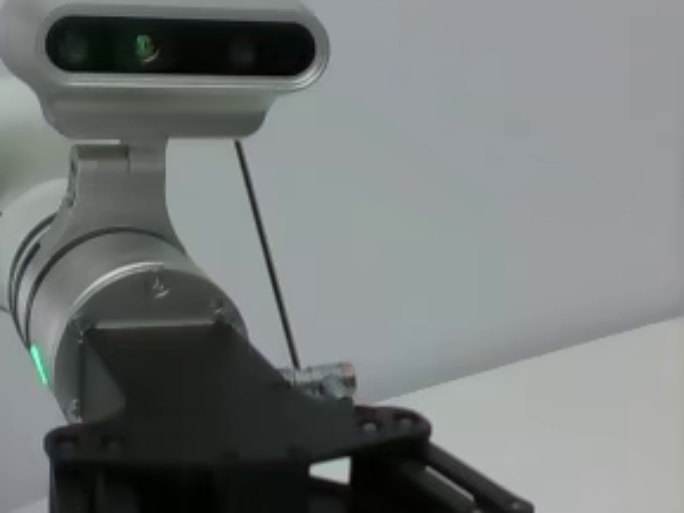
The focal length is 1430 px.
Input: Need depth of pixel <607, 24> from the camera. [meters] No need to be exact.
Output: 0.86 m
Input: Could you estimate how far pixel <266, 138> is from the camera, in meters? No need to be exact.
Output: 0.83 m
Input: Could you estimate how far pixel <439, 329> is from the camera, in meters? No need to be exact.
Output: 0.87 m
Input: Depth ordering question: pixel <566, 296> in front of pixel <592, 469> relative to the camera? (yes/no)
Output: no
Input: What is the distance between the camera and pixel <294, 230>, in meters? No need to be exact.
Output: 0.84 m
